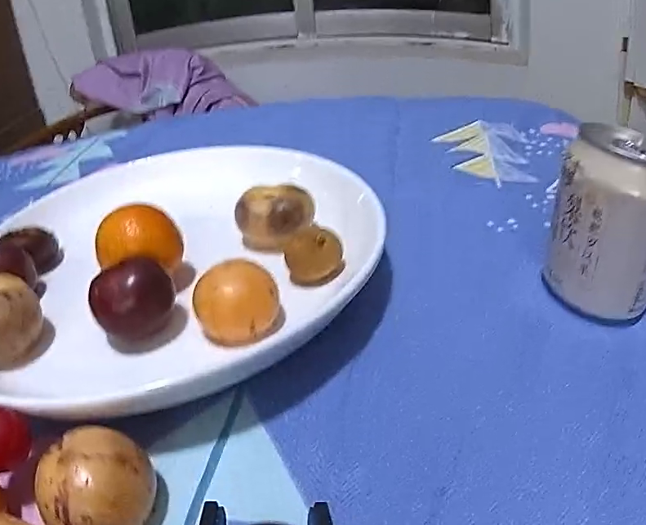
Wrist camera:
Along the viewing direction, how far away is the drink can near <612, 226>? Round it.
21 cm.
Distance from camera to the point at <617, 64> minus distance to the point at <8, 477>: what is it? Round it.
99 cm.
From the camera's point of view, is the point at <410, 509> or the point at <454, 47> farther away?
The point at <454, 47>.
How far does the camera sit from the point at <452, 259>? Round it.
29 cm.
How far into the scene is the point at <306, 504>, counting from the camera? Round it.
16 cm.
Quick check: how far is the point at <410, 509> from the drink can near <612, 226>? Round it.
16 cm.
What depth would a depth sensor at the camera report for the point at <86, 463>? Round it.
13 cm.
